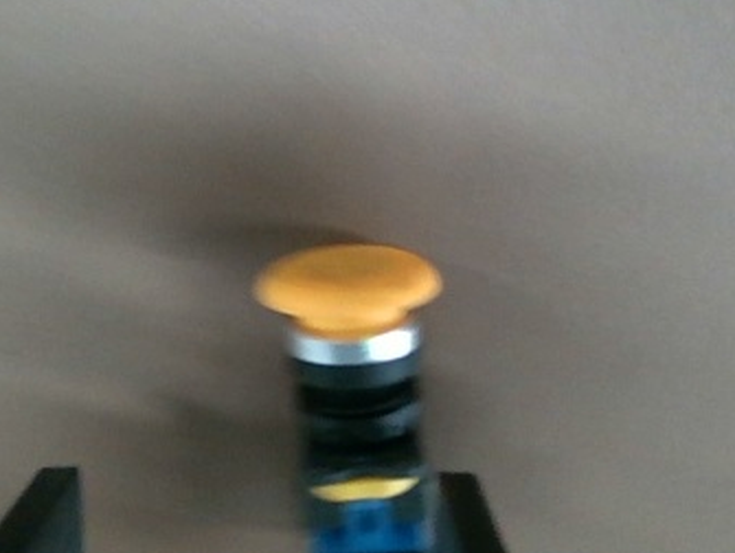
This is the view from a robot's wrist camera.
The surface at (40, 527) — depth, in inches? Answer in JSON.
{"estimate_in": 5.4}
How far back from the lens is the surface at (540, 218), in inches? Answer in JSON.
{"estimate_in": 8.1}
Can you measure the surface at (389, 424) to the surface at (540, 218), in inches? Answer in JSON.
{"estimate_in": 2.4}
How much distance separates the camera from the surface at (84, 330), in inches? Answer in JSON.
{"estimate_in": 8.2}
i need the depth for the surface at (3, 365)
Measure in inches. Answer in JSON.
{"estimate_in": 8.2}
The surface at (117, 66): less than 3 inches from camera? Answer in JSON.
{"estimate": false}
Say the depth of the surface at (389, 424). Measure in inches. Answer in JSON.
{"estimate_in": 7.5}
